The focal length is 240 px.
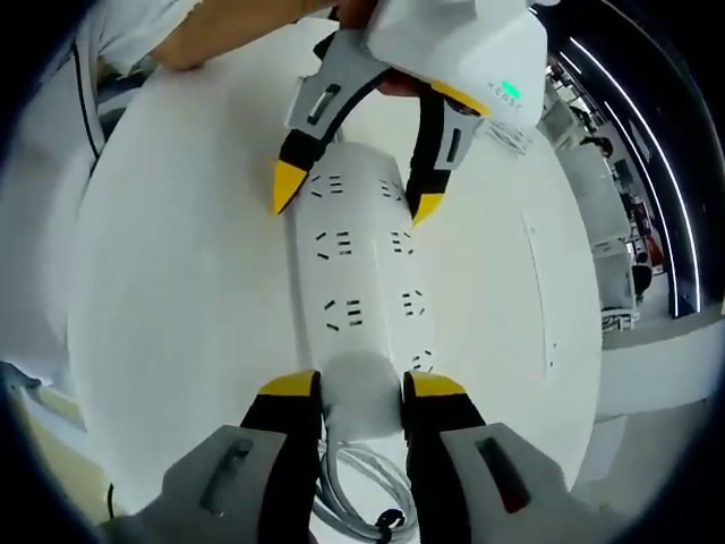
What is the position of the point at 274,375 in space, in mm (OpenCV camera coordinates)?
(-60, 72, 147)

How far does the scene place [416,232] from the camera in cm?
22.2

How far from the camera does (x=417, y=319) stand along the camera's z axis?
0.538ft

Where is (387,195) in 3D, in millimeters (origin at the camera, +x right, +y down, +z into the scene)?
(19, -56, 170)

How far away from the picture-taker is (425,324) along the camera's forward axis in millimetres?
167

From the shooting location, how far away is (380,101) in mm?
255

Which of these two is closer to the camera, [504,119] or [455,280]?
[504,119]

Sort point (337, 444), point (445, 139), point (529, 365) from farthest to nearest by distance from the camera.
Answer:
point (529, 365) → point (445, 139) → point (337, 444)

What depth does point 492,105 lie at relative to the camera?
2.40 inches

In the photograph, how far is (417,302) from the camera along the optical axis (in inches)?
6.54

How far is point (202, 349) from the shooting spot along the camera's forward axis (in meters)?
0.131

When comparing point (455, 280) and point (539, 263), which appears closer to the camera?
point (455, 280)

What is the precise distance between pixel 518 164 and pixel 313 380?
52.4cm

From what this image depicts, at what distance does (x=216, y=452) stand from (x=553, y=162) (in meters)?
0.977

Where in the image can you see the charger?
(363, 391)

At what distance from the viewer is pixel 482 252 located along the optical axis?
25.7 cm

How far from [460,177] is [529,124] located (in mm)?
230

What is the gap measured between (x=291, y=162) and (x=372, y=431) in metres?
0.152

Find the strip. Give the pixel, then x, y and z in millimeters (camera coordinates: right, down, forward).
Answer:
[358,260], at (-2, -7, 151)
